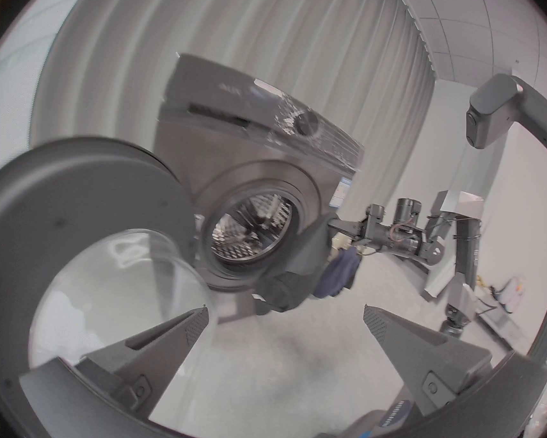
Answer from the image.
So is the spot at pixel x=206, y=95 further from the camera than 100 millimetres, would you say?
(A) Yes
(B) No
A
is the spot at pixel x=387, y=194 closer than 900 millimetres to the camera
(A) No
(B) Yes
A
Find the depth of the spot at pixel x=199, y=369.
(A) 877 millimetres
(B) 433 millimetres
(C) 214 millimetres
B
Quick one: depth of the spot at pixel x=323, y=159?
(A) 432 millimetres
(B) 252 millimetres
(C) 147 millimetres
A
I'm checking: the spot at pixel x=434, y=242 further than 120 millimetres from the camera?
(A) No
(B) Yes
B
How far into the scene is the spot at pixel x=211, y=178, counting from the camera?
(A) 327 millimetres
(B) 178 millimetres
A
